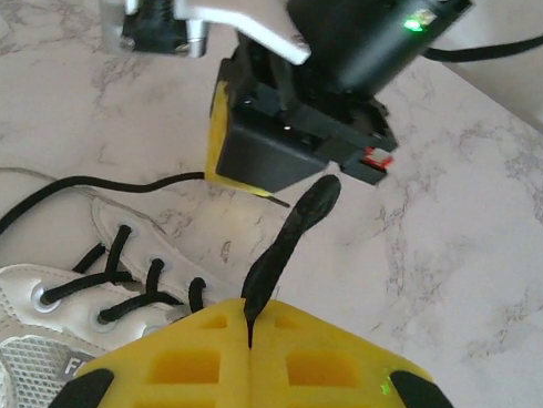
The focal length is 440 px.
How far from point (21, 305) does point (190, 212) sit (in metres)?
0.12

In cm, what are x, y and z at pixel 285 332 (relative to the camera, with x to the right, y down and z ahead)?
(0.2, 2.2, 7.7)

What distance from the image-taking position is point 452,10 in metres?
0.16

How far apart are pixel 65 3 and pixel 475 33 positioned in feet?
1.57

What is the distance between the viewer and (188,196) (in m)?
0.25

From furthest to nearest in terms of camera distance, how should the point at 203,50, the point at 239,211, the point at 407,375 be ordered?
the point at 239,211 > the point at 203,50 > the point at 407,375

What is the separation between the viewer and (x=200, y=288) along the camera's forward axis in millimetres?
135

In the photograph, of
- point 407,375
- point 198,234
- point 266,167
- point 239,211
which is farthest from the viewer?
point 239,211

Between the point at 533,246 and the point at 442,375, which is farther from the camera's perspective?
the point at 533,246

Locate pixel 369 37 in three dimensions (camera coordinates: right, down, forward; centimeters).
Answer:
(3.7, -6.3, 16.3)

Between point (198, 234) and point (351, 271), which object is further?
point (351, 271)

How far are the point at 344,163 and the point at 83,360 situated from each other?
120mm

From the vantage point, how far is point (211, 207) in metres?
0.25

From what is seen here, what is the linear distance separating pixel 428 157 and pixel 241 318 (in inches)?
13.56

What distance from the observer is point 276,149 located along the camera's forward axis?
0.643ft

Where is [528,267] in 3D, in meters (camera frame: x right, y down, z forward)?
(0.202, 0.050, 0.354)

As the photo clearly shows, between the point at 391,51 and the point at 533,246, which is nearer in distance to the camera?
the point at 391,51

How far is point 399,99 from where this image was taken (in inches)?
16.96

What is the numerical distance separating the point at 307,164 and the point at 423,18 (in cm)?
7.8

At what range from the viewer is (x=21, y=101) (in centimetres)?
23.8

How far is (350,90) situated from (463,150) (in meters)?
0.29

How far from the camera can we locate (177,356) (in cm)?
7.1

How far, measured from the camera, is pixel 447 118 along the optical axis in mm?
450
